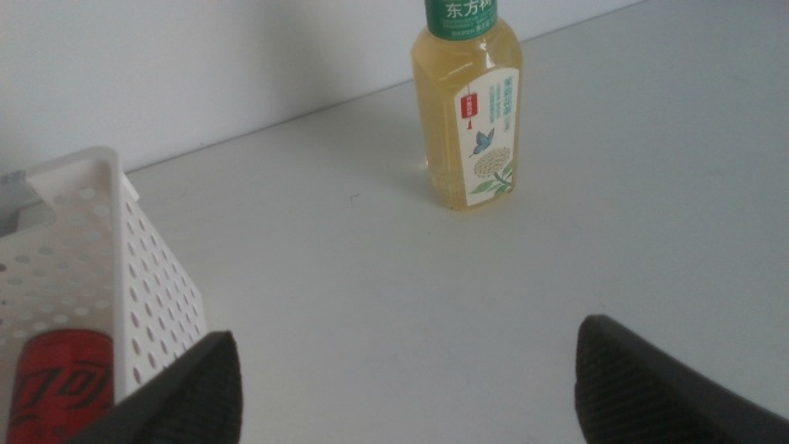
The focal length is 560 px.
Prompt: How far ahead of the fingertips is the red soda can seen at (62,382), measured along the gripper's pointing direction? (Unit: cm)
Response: 17.2 centimetres

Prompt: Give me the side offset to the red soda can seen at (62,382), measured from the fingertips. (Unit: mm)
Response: 198 millimetres to the left

